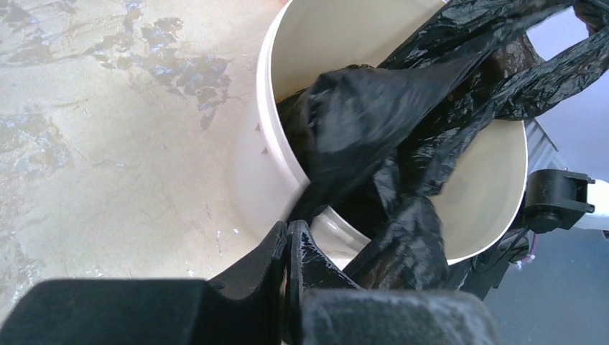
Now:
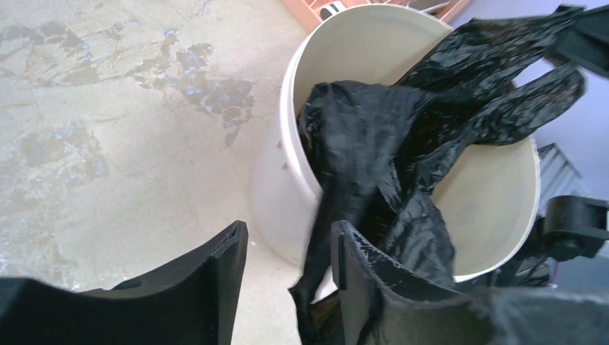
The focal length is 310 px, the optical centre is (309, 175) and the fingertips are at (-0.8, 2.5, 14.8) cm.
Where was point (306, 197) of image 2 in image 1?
[289, 183]
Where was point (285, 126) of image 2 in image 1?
[264, 107]
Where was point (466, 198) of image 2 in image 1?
[456, 176]
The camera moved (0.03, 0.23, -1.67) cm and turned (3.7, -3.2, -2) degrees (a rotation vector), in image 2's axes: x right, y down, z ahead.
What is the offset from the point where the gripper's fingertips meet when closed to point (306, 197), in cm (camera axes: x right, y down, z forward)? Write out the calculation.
Same point in image 1: (289, 183)
Lens distortion: small
With the camera's turn undone = (289, 183) rotated by (-3.7, 3.2, 2) degrees = (306, 203)
Disparity in y = 203 - 197 = 6 px, too small to triangulate
Depth by eye ≈ 19.8 cm
Right of the camera = (x - centre x) · depth / focal length = (306 - 309) · 19.8 / 310 = -0.2 cm
Down from the camera = (y - centre y) · depth / focal length = (197 - 175) · 19.8 / 310 = 1.4 cm
From the fingertips = (right, down, depth) - fingertips = (-0.2, 1.4, 19.8) - (-0.8, 2.5, 14.8) = (0.6, -1.1, 5.0) cm
Would the fingertips close on that exact spot? no
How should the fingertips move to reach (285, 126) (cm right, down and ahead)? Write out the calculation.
Same point in image 1: (264, 107)
Lens distortion: small
With the camera's turn undone = (264, 107) rotated by (-3.7, 3.2, 2) degrees = (284, 127)
Disparity in x = 284 - 285 = -1 px, too small to triangulate
Depth by eye ≈ 20.6 cm
Right of the camera = (x - centre x) · depth / focal length = (285 - 309) · 20.6 / 310 = -1.6 cm
Down from the camera = (y - centre y) · depth / focal length = (126 - 175) · 20.6 / 310 = -3.3 cm
From the fingertips = (right, down, depth) - fingertips = (-1.6, -3.3, 20.6) - (-0.8, 2.5, 14.8) = (-0.8, -5.8, 5.8) cm
Would the fingertips close on that exact spot? no
